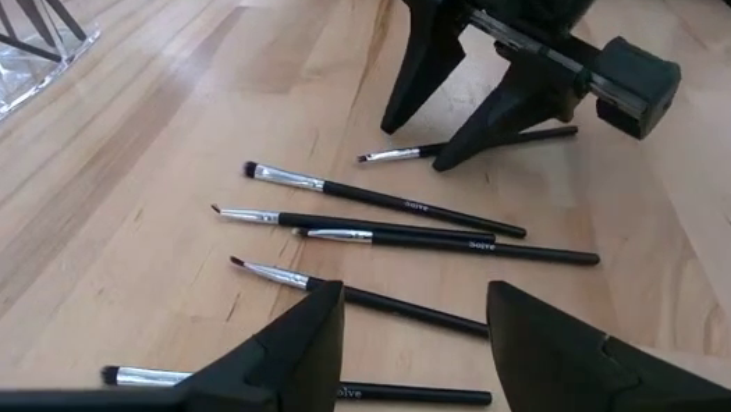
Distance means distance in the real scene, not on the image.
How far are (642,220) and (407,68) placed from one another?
0.15 metres

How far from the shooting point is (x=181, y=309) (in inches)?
7.22

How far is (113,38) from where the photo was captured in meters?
0.38

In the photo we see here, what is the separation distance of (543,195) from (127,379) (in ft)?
0.68

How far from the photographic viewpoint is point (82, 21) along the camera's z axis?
1.192ft

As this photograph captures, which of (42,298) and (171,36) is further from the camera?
(171,36)

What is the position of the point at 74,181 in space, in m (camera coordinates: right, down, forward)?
(-0.154, -0.013, 0.241)

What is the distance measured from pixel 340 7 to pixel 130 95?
20.8 centimetres

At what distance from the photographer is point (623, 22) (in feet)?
1.33

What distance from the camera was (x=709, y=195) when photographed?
0.24m

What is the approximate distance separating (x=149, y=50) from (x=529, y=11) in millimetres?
282

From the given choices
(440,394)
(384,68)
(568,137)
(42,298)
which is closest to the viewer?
(440,394)

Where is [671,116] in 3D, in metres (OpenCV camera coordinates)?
(0.204, -0.060, 0.295)

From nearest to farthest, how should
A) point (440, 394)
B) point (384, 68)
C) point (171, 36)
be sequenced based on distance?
1. point (440, 394)
2. point (384, 68)
3. point (171, 36)

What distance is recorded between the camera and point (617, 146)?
0.27 m

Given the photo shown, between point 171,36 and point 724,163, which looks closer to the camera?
point 724,163

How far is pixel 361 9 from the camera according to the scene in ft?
1.38

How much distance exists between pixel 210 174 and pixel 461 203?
0.441 ft

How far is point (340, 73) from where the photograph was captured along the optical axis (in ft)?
1.09

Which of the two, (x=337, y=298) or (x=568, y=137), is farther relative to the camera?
(x=568, y=137)

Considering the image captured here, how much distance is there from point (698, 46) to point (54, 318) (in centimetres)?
48.0

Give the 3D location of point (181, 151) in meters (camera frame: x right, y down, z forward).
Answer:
(-0.105, -0.031, 0.262)

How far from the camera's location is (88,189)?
0.24 meters
